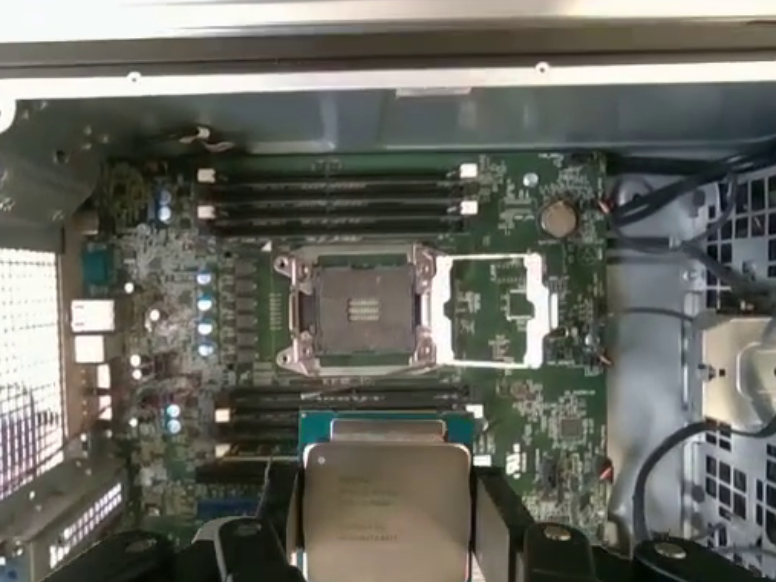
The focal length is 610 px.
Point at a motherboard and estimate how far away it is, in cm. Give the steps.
Location: (285, 287)
Edges: (125, 348), (604, 343)
Size in the image = √((604 - 125)² + (348 - 343)²) = 479 px
Real size ≈ 28.3 cm
Depth = focal length · real size / size in the image = 610 · 28.3 / 479 = 36.0 cm
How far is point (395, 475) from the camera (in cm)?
15.6
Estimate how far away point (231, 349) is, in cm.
35.8
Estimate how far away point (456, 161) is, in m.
0.349
